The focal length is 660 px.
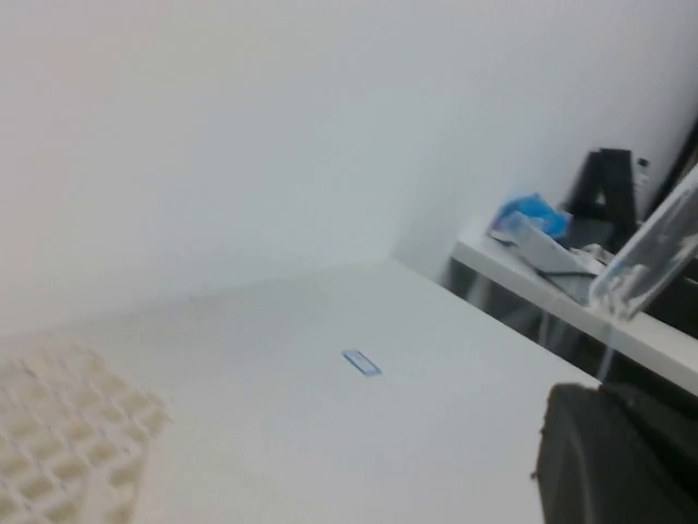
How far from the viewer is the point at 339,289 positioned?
0.719 metres

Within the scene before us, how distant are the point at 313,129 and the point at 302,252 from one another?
136mm

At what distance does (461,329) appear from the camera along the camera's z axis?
71.3 centimetres

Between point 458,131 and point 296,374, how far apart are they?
1.341 feet

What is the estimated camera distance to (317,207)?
672 millimetres

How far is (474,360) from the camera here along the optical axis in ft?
2.147

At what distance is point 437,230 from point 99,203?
1.703 feet

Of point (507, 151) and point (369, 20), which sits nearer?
point (369, 20)

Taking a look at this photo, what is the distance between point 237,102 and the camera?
528 millimetres

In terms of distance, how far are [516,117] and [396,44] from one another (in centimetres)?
33.0

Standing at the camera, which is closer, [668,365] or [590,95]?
[668,365]

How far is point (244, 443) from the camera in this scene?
0.458m

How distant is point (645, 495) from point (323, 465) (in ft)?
1.314

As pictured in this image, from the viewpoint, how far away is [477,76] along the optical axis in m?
0.787

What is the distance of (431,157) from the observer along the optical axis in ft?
2.613

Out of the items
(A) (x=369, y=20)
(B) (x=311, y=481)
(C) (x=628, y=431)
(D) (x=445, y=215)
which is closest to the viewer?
(C) (x=628, y=431)

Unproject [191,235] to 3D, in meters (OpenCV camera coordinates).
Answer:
(-0.134, -0.026, 0.559)

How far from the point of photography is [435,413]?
0.552 m

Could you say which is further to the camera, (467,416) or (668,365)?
(668,365)

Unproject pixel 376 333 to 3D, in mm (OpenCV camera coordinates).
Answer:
(26, 66, 650)

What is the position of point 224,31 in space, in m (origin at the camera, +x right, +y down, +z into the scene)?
(-0.091, -0.170, 0.483)

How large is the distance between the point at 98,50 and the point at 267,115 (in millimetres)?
167

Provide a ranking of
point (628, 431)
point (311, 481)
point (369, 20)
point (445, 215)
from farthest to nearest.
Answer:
point (445, 215), point (369, 20), point (311, 481), point (628, 431)
